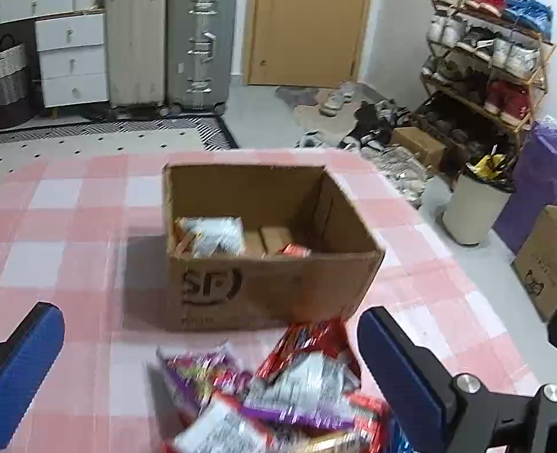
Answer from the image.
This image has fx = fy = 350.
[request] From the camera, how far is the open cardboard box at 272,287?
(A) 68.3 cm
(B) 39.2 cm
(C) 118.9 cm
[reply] (B)
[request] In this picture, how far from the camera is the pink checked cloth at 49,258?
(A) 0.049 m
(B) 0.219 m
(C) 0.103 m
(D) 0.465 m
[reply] (D)
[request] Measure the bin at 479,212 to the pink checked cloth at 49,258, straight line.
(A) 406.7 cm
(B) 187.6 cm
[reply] (B)
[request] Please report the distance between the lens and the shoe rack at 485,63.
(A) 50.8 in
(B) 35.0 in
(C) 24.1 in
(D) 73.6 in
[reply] (D)
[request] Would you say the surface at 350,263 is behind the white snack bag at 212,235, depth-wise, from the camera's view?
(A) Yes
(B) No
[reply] (B)
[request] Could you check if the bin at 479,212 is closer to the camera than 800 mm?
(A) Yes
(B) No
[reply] (B)
